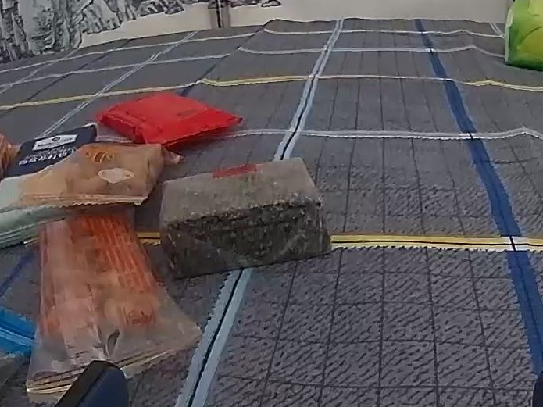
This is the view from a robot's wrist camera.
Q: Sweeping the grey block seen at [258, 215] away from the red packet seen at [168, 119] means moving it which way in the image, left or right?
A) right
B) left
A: A)
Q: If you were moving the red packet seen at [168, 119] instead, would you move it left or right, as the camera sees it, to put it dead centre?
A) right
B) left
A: A)
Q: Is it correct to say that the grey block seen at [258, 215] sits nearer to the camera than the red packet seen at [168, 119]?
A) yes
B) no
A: A)
